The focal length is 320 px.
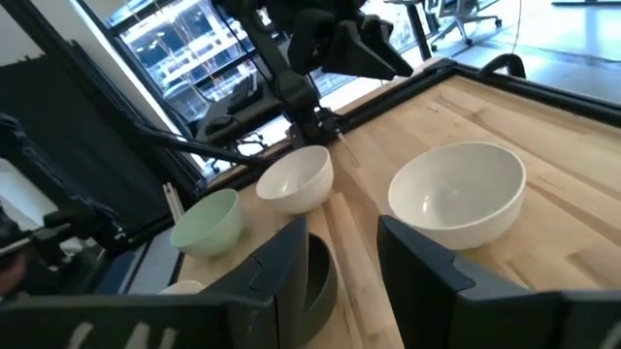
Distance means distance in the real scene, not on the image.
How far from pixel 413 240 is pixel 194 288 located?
16.93 inches

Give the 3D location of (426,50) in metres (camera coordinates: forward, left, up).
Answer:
(2.721, -0.960, 1.089)

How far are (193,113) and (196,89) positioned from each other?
0.933 ft

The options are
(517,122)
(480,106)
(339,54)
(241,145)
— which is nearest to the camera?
(339,54)

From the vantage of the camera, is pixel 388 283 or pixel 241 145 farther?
pixel 241 145

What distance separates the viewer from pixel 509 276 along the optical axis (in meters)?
0.325

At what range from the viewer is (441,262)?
0.071 metres

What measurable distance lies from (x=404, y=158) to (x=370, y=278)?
0.843 ft

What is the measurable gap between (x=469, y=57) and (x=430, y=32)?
0.742m

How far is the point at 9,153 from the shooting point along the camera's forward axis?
0.686 m

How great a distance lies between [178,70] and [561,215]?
390.8 cm

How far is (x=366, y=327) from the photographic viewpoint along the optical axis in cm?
35.5

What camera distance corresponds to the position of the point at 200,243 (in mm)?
546

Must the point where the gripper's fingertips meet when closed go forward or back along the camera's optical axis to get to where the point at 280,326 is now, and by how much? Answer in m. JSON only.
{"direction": "back", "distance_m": 0.047}

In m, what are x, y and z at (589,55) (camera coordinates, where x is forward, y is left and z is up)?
(2.060, -1.802, 0.795)

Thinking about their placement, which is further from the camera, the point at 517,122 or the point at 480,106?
the point at 480,106

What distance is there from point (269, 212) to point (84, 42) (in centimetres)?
354.6

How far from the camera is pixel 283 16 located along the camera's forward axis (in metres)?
0.402

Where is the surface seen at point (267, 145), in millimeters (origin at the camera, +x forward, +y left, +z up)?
(976, 149, 94)

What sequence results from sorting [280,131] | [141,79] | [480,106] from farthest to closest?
[141,79] > [280,131] > [480,106]

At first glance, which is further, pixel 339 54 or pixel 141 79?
pixel 141 79

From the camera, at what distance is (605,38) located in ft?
6.976

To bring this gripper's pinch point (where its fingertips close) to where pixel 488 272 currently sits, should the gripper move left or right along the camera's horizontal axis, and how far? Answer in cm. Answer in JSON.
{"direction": "right", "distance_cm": 2.6}

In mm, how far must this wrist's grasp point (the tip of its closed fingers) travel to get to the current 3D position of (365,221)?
394

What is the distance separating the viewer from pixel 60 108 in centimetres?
277.4

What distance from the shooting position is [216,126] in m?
1.144

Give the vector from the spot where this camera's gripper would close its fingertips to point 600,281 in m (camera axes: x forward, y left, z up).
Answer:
(0.175, -0.248, -0.077)
